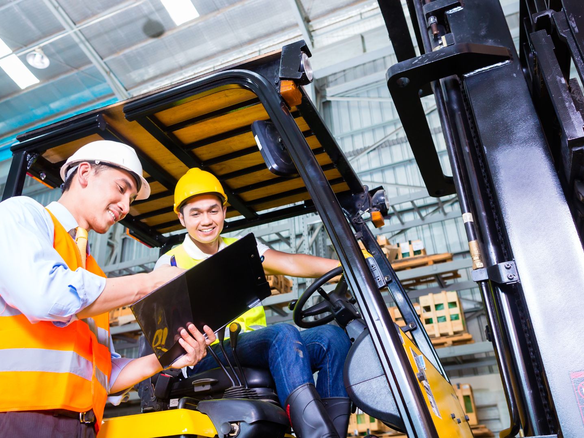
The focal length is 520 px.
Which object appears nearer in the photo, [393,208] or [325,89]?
[393,208]

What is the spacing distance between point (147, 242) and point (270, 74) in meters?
1.88

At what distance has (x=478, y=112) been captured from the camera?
2.22 metres

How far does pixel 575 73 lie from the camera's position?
961cm

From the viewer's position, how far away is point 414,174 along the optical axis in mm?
14099

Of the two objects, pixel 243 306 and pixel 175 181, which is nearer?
pixel 243 306

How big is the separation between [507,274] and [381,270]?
0.87 meters

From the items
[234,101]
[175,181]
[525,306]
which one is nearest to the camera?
[525,306]

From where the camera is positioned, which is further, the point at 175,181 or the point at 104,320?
the point at 175,181

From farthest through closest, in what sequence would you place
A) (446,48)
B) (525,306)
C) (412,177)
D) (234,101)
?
1. (412,177)
2. (234,101)
3. (446,48)
4. (525,306)

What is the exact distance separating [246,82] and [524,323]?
1576mm

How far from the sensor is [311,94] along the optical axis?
1413 centimetres

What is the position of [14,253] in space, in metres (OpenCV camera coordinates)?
(-1.02, 0.13, 1.91)

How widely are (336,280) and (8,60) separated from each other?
35.2 ft

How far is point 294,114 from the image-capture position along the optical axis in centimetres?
286

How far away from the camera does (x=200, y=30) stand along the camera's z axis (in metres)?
13.1

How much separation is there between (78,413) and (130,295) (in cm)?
53

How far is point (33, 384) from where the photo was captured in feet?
6.38

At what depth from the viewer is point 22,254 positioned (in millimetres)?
1903

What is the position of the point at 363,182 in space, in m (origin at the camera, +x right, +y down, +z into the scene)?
(1.83, -0.94, 13.32)

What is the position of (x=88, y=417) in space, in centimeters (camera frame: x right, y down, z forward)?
(-83, 81, 213)

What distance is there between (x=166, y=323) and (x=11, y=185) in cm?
129

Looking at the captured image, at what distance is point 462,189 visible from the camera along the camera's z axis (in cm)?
220
